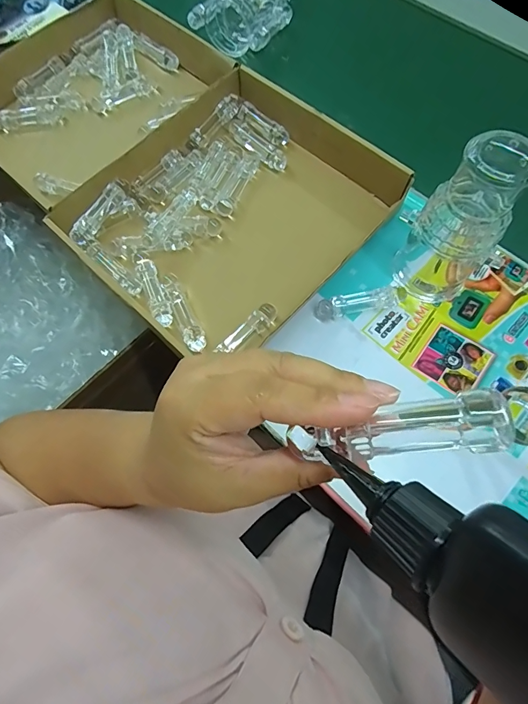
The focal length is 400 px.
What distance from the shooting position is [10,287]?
0.609 metres

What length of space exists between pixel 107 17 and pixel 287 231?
456 mm

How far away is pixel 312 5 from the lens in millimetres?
620

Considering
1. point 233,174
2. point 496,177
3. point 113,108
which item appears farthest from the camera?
point 113,108

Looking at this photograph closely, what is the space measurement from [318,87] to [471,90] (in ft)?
0.700

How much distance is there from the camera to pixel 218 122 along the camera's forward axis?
507mm

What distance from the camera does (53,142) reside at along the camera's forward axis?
0.539m

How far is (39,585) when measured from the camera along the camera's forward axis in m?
0.199

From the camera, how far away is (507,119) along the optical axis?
532mm

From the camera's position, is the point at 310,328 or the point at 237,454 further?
the point at 310,328

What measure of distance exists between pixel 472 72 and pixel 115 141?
49.6 centimetres

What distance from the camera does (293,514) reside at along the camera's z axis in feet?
1.410

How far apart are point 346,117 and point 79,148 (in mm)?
383

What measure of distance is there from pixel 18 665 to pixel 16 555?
0.051m

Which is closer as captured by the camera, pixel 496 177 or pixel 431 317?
pixel 496 177

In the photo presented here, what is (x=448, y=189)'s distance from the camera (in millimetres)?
343

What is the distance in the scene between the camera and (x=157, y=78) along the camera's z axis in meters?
0.558

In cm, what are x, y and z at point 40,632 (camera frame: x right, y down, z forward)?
(-10.0, 12.6, 18.3)

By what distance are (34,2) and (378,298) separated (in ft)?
2.502

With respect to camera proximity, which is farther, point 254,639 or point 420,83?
point 420,83

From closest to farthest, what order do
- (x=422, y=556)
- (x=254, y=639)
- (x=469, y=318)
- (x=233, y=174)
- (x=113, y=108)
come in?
(x=422, y=556), (x=254, y=639), (x=469, y=318), (x=233, y=174), (x=113, y=108)

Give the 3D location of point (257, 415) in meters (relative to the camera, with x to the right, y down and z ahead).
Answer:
(-0.003, 0.024, 0.155)

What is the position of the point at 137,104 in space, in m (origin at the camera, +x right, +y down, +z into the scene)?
(-0.182, -0.354, 0.555)
